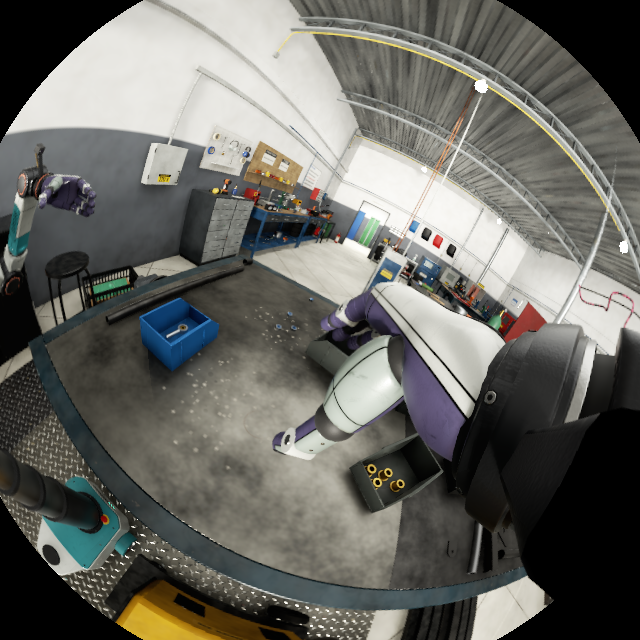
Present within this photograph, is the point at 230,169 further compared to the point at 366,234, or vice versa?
the point at 366,234

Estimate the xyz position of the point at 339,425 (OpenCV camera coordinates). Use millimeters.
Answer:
(9, 47, 90)

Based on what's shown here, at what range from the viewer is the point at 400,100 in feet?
9.38

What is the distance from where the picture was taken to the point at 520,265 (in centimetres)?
656.9

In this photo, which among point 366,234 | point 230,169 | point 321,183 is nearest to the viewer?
point 230,169

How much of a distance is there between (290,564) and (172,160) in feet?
9.61

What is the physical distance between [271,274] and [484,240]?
9.72 m

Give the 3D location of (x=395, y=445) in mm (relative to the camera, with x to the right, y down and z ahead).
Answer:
(157, 261, 388)

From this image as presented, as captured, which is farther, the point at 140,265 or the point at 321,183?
the point at 321,183

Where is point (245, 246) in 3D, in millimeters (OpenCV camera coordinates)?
(-1281, -1264, 3500)

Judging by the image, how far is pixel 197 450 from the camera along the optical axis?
0.30 meters

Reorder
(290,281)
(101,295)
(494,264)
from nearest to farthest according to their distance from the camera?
(290,281)
(101,295)
(494,264)

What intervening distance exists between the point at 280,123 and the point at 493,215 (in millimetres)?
8732

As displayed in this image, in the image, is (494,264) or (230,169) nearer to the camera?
(230,169)

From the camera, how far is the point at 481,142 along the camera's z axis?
2.67 meters

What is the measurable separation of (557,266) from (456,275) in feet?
14.00

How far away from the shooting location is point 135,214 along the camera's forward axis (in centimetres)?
163.1

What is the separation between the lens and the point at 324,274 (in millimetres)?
4513

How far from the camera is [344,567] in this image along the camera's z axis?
7.83 inches

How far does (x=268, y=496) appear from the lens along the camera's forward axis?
0.932 ft

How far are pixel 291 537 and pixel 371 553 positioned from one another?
158 millimetres

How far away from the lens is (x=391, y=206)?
767.0 cm

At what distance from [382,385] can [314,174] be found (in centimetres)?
659.8
